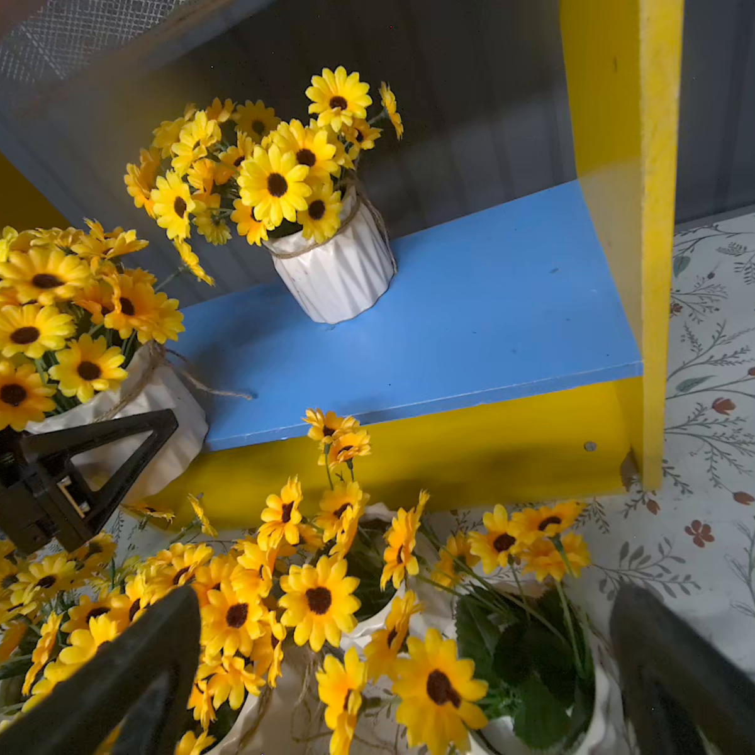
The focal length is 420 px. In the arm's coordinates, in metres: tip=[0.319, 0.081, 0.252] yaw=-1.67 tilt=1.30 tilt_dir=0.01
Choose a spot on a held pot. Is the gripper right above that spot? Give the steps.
Held pot: pixel (184, 418)
Spot straight below the gripper: (535, 734)
Gap right in the picture ~ -0.209 m
Gap up in the picture ~ 0.171 m
Picture right, in the arm's axes = (cos(yaw), sin(yaw)) = (cos(-1.67), sin(-1.67)) = (-0.099, -0.995)
Picture up, in the arm's axes = (-sin(yaw), cos(yaw)) = (0.995, -0.099)
Move = gap right * picture right + gap up * picture up = -0.209 * (-0.099, -0.995) + 0.171 * (0.995, -0.099) = (0.191, 0.191) m
Goal = tip + move = (0.319, 0.081) + (0.191, 0.191) = (0.510, 0.272) m
Distance to move = sqrt(0.191**2 + 0.191**2) = 0.270 m
Lined up (within 0.02 m)? 0.270 >= 0.02, so no
